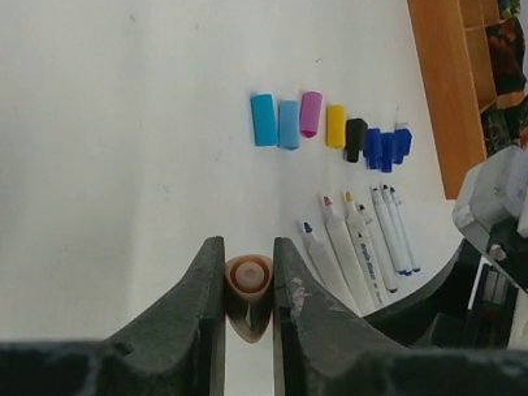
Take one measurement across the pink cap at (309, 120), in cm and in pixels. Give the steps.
Actual size: about 3.2 cm
Edge pixels: (308, 137), (313, 92)
Size in pixels = sqrt((313 - 308)^2 + (137 - 92)^2) = 45 px
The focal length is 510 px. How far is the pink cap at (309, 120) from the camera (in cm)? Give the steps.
Depth = focal length * actual size / size in pixels = 510 * 3.2 / 45 = 36.3 cm
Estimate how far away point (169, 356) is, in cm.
6.9
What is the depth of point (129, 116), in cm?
23.2
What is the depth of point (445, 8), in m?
0.50
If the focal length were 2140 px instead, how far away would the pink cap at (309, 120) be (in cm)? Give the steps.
Depth = focal length * actual size / size in pixels = 2140 * 3.2 / 45 = 152.2 cm
